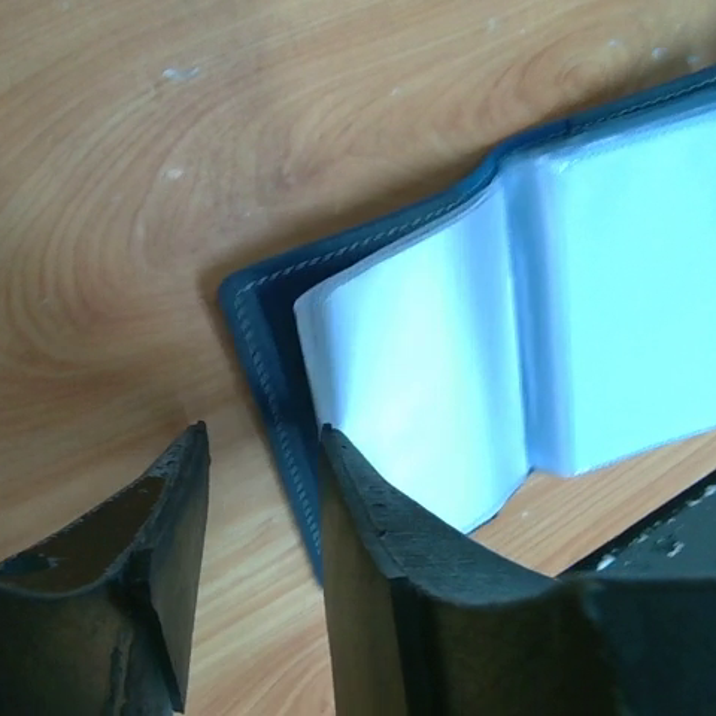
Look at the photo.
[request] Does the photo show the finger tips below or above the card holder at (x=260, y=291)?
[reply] below
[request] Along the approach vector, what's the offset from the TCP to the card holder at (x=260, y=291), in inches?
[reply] 0.8 inches
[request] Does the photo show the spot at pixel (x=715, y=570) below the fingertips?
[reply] yes
